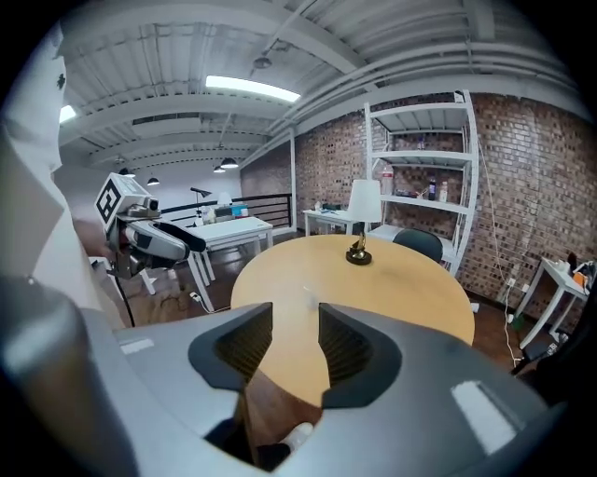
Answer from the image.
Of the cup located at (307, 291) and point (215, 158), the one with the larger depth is point (215, 158).
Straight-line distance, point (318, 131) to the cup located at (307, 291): 3.2 m.
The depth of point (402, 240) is 1.1 m.
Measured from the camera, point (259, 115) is 2.3 m away.
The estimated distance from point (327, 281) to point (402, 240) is 1.0 m.
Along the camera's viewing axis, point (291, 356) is 0.3 m out.
